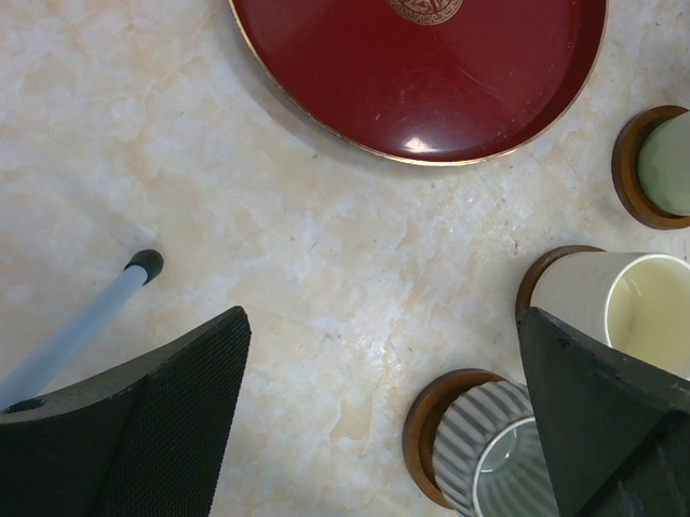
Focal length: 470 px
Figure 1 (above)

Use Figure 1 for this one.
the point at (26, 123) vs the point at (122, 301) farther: point at (26, 123)
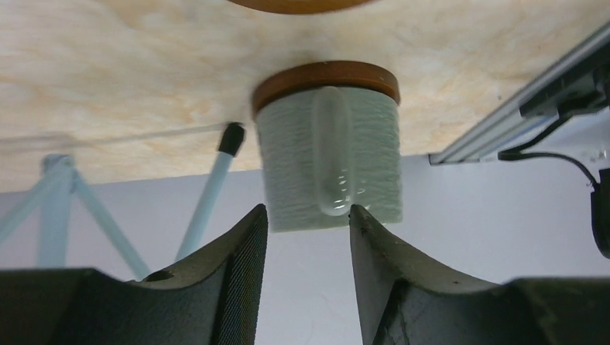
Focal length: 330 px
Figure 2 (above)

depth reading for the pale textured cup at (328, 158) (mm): 183
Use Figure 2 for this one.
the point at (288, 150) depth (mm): 202
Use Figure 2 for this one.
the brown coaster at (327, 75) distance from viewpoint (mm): 194
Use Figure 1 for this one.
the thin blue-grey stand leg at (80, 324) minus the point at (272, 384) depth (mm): -107
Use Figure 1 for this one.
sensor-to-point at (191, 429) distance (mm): 106
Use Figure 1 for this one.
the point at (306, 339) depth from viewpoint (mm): 349
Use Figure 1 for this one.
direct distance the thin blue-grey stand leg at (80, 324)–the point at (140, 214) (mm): 115
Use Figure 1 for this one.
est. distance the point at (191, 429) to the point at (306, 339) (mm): 244
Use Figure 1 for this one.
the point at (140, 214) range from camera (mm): 334
